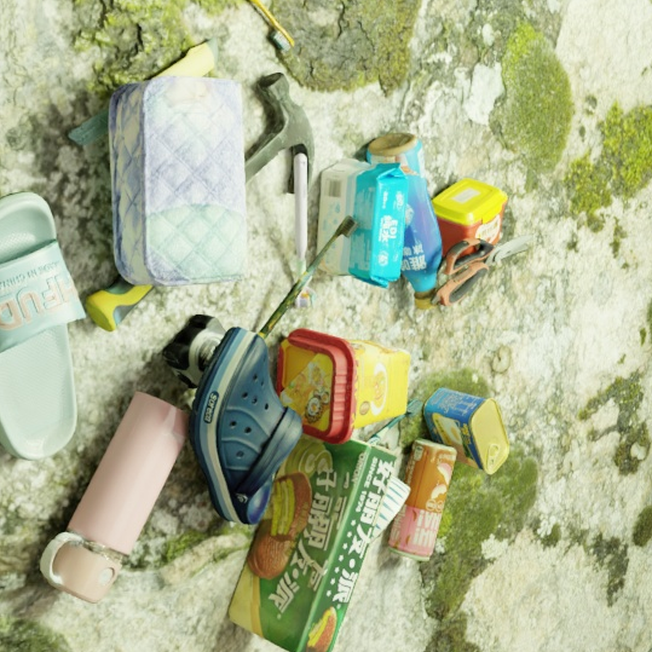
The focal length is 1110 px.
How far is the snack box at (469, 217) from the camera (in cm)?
139.0
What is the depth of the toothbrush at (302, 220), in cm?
119.1
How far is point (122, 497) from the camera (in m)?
1.025
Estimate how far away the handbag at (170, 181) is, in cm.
103.0
